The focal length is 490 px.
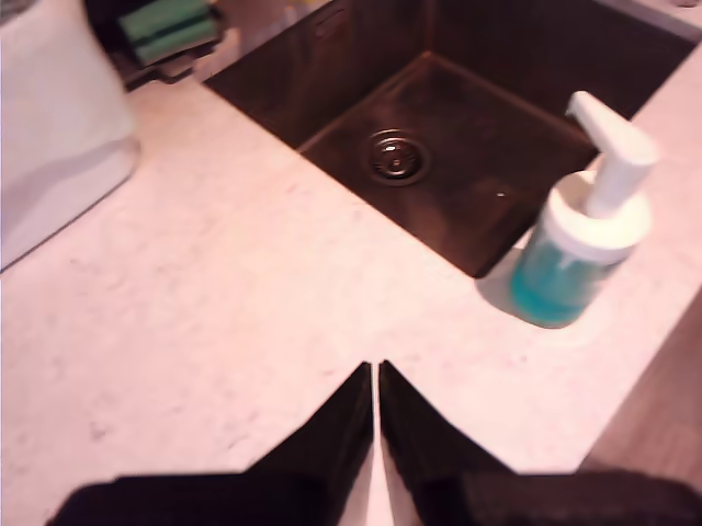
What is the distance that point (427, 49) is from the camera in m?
0.844

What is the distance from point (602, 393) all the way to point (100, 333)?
1.269 feet

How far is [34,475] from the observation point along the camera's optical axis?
1.123 ft

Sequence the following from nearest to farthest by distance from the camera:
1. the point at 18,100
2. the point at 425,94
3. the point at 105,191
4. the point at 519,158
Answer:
the point at 18,100
the point at 105,191
the point at 519,158
the point at 425,94

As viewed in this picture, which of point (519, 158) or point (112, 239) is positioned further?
point (519, 158)

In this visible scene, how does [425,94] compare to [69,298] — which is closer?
[69,298]

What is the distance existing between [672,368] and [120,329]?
1.436 ft

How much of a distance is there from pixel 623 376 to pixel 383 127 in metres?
0.547

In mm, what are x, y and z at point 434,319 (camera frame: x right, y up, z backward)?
(57, -38, -398)

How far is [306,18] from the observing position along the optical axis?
2.086 feet

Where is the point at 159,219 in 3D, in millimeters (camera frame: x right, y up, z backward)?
(-186, 48, -454)

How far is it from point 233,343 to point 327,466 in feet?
1.066

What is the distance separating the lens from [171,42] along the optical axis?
1.703ft

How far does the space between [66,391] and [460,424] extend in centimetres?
29.2

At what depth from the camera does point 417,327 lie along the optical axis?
39.4 cm

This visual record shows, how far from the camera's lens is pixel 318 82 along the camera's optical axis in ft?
2.374

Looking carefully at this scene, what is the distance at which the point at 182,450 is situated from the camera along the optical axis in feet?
1.145

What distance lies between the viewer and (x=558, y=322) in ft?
1.248

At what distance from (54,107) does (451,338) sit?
34.2 centimetres

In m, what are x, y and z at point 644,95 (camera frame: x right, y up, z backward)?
(0.364, 0.229, -0.648)

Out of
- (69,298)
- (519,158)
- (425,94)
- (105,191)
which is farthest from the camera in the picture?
(425,94)

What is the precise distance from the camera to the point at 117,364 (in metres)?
0.383

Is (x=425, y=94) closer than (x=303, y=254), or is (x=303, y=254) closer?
(x=303, y=254)
